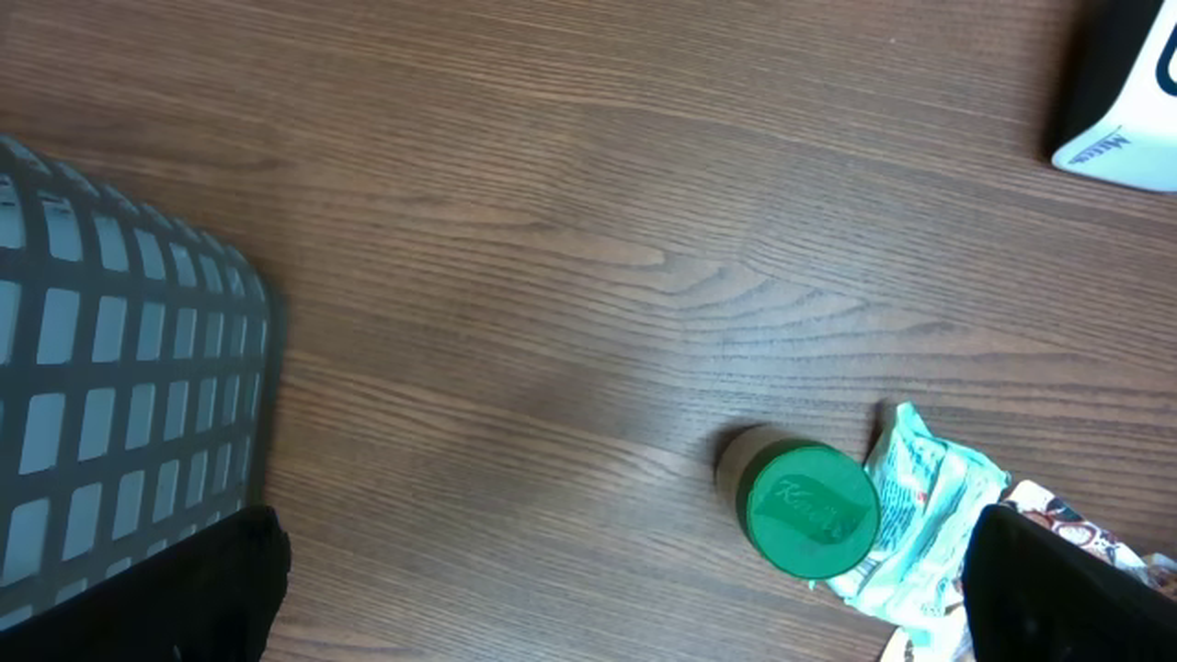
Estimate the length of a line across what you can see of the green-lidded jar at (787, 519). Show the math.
Physical size: about 6.3 cm
Endpoints: (767, 560), (824, 445)
Apparent size = sqrt((824 - 767)^2 + (560 - 445)^2) = 128 px
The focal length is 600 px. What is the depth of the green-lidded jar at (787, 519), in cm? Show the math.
Depth = focal length * physical size / apparent size = 600 * 6.3 / 128 = 29.5 cm
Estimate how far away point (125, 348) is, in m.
0.23
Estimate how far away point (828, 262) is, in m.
0.38
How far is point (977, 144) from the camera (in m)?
0.38
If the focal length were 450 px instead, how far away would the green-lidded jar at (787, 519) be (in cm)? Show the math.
Depth = focal length * physical size / apparent size = 450 * 6.3 / 128 = 22.1 cm
